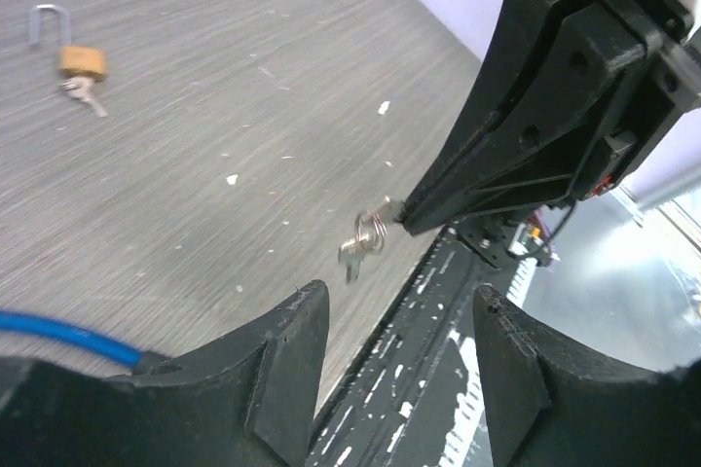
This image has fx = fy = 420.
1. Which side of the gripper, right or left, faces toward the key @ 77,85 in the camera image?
Left.
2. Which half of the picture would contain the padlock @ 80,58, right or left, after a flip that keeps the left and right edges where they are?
Left.
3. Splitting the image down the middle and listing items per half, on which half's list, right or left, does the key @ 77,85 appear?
Left.
